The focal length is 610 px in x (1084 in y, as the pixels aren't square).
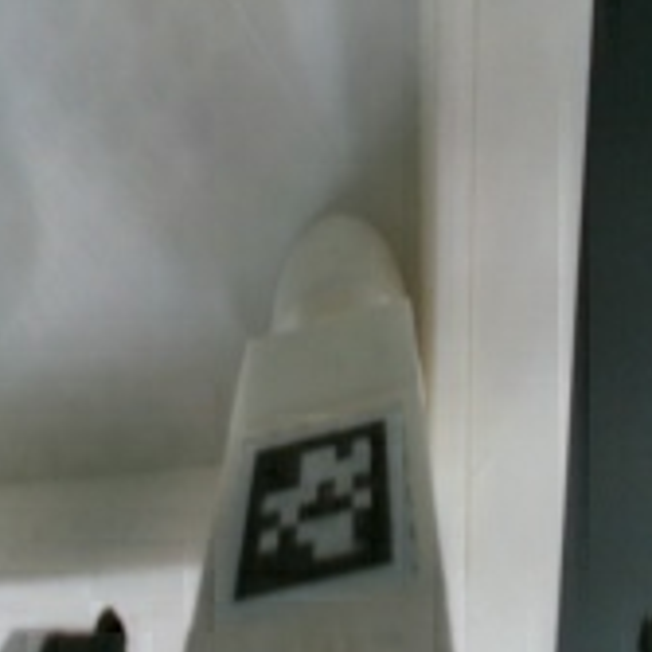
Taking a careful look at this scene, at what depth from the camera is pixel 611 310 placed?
0.151 m

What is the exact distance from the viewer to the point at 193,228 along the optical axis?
0.146 metres

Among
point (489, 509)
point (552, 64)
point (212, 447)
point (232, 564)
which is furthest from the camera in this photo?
point (212, 447)

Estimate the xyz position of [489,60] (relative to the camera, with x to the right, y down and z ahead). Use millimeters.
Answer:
(29, -27, 111)

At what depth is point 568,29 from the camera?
10.9 centimetres

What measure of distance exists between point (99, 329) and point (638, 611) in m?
0.151

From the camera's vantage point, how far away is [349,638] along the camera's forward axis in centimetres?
6.8

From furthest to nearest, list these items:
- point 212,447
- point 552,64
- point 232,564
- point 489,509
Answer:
point 212,447
point 489,509
point 552,64
point 232,564

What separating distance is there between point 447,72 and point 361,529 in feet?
0.180

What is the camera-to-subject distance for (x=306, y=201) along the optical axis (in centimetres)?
14.4

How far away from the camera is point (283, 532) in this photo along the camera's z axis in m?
0.081

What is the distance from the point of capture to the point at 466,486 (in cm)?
13.0

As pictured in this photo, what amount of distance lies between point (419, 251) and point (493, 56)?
39mm

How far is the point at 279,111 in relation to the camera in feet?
0.459

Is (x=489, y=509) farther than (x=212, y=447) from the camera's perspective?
No

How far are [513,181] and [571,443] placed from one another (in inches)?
2.45

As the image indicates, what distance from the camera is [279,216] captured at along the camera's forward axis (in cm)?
14.5

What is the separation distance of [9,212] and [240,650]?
0.105 m

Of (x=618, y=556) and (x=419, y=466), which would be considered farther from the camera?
(x=618, y=556)

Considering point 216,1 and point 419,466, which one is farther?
point 216,1

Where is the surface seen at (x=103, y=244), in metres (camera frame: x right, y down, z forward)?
(-0.052, -0.011, 0.147)

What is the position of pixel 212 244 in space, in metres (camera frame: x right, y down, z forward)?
(-0.027, -0.011, 0.147)
